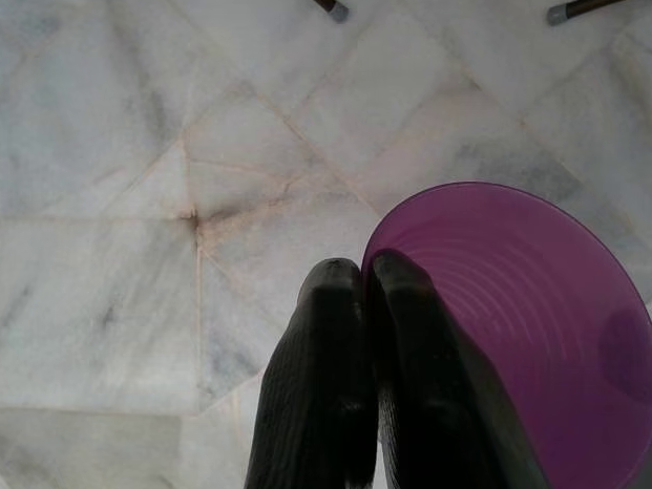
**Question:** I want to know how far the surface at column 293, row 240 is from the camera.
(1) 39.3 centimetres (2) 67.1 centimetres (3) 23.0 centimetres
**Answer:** 2

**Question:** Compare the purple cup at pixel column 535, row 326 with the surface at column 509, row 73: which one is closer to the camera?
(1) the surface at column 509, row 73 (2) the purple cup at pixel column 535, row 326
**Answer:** 2

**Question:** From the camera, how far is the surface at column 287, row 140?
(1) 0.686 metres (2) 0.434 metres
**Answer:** 1

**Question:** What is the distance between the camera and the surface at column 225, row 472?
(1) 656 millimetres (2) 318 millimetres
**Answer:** 1

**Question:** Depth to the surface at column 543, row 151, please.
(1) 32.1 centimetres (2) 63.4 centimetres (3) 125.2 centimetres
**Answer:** 2

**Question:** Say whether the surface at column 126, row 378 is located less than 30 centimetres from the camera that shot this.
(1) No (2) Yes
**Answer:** 1

